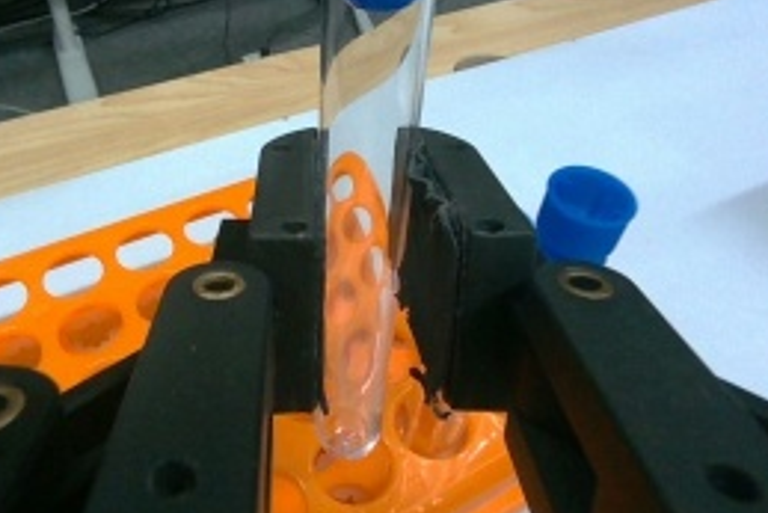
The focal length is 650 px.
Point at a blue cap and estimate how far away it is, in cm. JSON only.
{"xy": [588, 209], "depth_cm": 11.9}
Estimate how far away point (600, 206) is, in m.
0.12
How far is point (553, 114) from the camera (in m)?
0.34
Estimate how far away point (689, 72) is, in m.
0.38
